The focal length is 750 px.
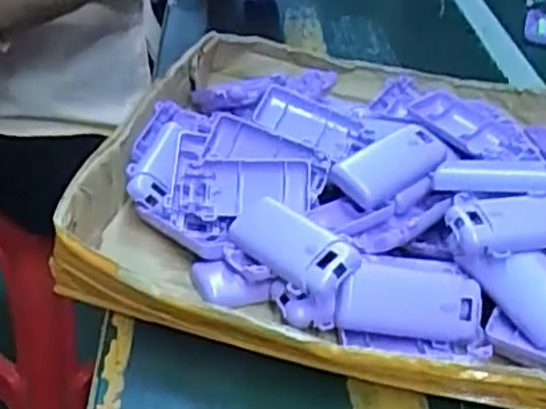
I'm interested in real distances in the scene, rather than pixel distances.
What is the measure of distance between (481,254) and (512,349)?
0.208 ft

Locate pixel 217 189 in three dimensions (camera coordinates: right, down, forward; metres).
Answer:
(-0.042, -0.012, 0.567)

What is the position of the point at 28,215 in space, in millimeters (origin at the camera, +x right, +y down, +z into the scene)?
(-347, 16, 1057)

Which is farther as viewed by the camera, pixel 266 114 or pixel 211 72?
pixel 211 72

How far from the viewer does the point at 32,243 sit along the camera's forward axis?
43.18 inches

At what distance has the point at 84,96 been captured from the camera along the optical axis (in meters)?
0.995

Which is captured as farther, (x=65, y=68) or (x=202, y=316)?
(x=65, y=68)

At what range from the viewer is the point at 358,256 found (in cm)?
48.7

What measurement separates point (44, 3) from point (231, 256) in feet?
1.388

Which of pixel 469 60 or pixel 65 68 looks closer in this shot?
pixel 65 68

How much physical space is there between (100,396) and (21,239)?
0.701 m

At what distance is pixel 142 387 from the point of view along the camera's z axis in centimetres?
45.9

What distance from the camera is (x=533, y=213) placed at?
50.1 centimetres

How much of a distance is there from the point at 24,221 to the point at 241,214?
2.065 ft

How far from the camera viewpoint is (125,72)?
1026 mm

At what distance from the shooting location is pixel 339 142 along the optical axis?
60.4 cm

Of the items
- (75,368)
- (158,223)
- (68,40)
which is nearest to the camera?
(158,223)

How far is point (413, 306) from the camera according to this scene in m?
0.487

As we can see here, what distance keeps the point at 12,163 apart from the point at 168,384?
2.060 ft

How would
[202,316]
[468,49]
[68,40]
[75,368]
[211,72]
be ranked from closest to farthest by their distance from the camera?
1. [202,316]
2. [211,72]
3. [68,40]
4. [468,49]
5. [75,368]

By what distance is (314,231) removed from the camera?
50.0 cm

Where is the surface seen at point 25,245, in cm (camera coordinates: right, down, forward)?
(-36.5, 6.0, 109.8)

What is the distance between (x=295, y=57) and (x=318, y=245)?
13.60 inches
